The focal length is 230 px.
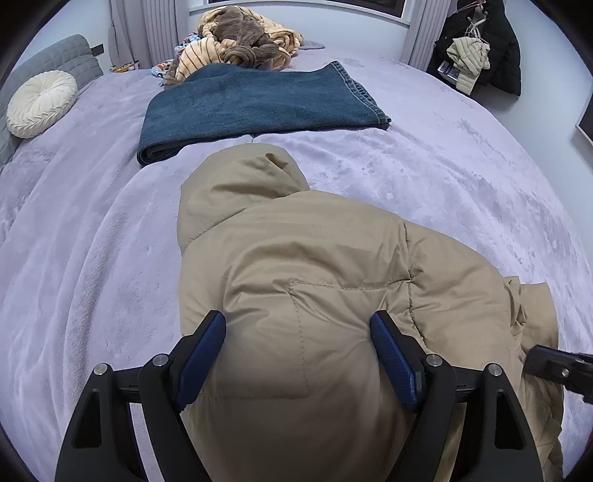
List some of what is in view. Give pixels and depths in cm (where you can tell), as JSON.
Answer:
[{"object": "cushion", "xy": [40, 104]}, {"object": "folded jeans", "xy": [252, 104], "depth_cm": 31.6}, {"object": "bed", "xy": [444, 178], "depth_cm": 27.7}, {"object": "jacket", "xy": [296, 267], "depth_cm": 11.1}]

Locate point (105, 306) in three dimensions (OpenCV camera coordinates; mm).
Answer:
(-176, 48, 150)

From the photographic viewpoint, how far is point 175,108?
0.30 meters

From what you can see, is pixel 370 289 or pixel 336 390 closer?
pixel 336 390

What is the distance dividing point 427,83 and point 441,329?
102.6 cm

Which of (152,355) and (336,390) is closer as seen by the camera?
(336,390)

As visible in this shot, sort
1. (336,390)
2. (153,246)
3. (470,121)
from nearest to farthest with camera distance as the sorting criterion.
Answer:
(336,390) → (153,246) → (470,121)

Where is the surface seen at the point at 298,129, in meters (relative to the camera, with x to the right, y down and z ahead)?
(0.000, -0.192, 0.321)

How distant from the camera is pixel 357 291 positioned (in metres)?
0.11

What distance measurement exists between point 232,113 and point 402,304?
0.35m

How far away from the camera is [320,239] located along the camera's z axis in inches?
4.53

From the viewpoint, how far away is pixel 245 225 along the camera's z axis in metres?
0.12

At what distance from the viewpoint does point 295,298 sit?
0.10 meters

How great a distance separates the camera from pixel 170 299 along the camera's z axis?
6.72 inches

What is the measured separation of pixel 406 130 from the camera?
0.36 metres

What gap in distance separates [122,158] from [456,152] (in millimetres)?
602

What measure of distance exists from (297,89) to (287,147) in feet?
0.58

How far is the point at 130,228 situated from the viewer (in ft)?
0.64
